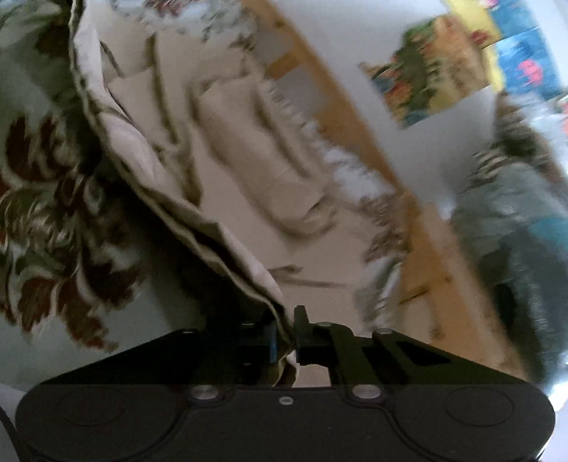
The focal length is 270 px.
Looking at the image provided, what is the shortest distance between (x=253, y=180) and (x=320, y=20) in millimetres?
617

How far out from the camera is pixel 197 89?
360 millimetres

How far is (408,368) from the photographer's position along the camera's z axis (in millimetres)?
60

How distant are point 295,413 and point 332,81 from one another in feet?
2.48

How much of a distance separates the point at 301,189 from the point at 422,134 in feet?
1.90

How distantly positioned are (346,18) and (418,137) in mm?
418

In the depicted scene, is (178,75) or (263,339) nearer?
(263,339)

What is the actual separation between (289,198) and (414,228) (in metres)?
0.47

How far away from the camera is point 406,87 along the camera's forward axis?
673 mm

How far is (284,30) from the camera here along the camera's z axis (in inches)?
23.58

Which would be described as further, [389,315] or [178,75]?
[389,315]

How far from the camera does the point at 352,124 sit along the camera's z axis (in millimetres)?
697

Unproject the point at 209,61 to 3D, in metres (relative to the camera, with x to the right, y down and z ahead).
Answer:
(-0.143, -0.326, 0.443)

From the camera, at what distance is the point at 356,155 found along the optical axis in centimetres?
73.2

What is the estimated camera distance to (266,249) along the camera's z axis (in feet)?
1.08

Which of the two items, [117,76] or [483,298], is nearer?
[117,76]

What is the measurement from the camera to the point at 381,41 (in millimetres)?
621

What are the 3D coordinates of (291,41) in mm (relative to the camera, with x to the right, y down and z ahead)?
(20, -506, 614)

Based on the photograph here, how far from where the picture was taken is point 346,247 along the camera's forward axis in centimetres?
45.5

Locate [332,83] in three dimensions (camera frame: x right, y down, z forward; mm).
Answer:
(127, -393, 655)

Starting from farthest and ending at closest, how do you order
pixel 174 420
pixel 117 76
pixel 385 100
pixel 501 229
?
pixel 385 100
pixel 501 229
pixel 117 76
pixel 174 420

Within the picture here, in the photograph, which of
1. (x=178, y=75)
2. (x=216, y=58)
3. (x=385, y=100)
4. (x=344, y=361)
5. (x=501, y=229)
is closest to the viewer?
(x=344, y=361)

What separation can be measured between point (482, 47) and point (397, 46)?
0.29 m
